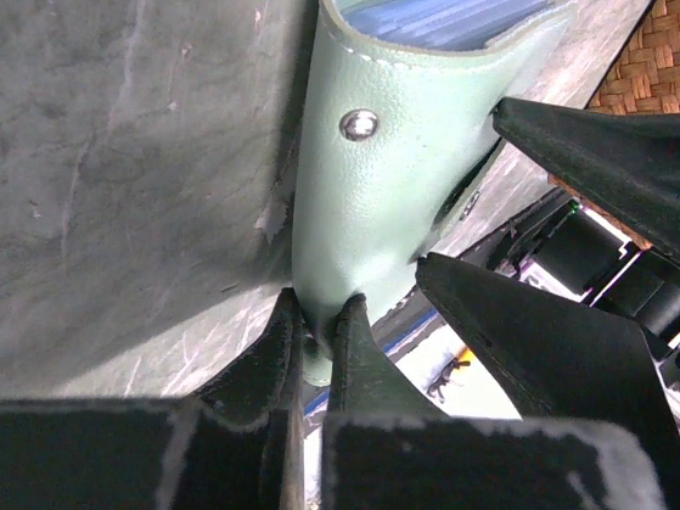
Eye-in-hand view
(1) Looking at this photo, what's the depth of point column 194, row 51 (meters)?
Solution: 0.080 meters.
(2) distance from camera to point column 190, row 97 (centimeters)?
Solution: 8.6 centimeters.
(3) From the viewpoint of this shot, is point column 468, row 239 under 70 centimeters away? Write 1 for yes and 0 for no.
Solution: 1
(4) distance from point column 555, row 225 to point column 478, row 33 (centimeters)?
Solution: 37.5 centimeters.
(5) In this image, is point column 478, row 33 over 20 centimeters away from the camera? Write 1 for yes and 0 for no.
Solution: 0
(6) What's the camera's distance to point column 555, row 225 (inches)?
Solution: 17.5 inches.
